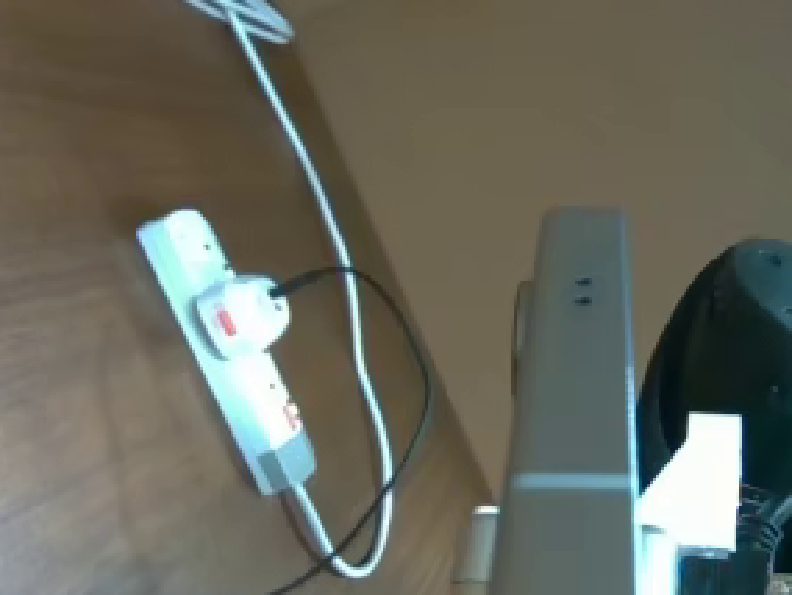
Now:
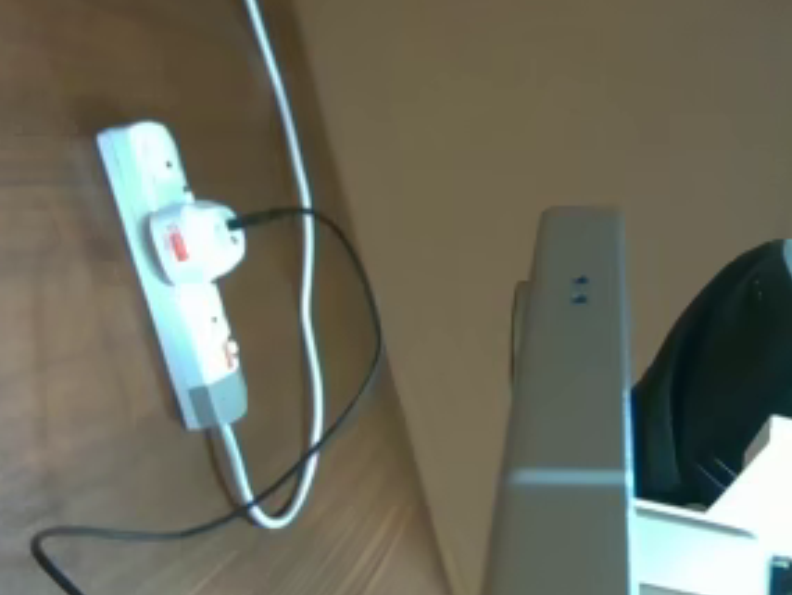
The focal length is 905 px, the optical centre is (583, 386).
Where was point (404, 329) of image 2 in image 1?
[459, 364]
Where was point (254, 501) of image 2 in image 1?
[335, 554]
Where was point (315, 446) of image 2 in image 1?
[386, 491]
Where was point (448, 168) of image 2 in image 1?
[477, 201]
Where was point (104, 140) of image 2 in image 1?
[143, 235]
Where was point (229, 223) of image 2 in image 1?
[271, 293]
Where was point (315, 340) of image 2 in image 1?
[373, 389]
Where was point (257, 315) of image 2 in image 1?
[311, 375]
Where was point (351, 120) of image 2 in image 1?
[377, 172]
